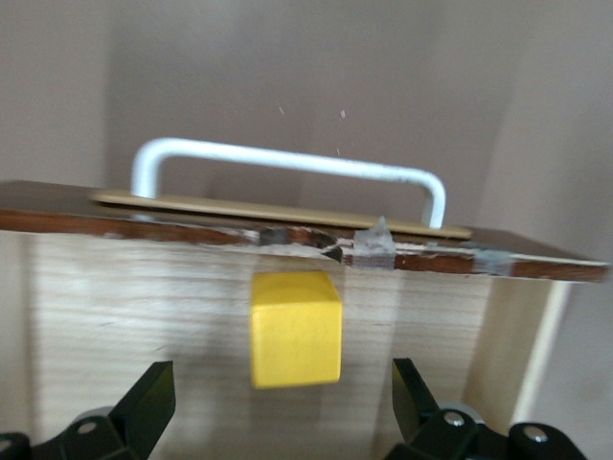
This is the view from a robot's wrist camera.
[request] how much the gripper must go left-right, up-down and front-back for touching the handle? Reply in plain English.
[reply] It needs 0.0 cm right, 9.1 cm up and 4.3 cm forward.
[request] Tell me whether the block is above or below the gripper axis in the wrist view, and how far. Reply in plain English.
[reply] Just 0.9 cm up.
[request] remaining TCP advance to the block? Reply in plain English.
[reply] Still 2.2 cm.
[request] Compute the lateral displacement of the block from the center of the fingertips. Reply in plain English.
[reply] I'd say 0.4 cm right.
